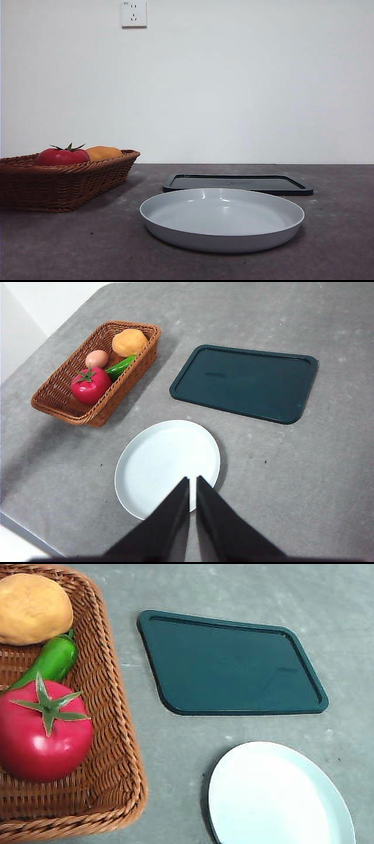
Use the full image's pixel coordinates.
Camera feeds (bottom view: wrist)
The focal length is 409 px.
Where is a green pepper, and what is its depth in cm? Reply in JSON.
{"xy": [53, 660], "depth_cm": 39.8}
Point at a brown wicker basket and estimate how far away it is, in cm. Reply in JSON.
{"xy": [119, 767], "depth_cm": 35.8}
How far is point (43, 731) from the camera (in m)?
0.312
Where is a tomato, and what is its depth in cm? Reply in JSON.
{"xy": [41, 732], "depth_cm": 31.1}
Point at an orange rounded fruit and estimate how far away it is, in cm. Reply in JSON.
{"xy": [21, 608], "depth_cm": 37.8}
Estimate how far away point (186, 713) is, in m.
0.487
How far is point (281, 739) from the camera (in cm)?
54.2
